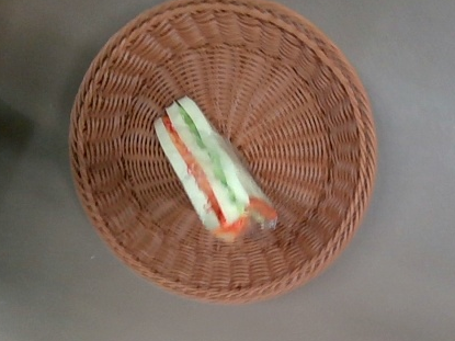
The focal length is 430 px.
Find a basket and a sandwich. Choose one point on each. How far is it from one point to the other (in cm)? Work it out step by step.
Basket: pixel (127, 71), depth ≈ 40.0 cm
Sandwich: pixel (215, 171), depth ≈ 36.6 cm
Gap in the image plane ≈ 13.2 cm
Depth gap = 40.0 - 36.6 = 3.4 cm
Total distance = √(gap in the image plane² + depth gap²) = √(13.2² + 3.4²) = 13.6 cm
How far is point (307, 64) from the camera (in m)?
0.39
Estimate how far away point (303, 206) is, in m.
0.46
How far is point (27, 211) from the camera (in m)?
0.48
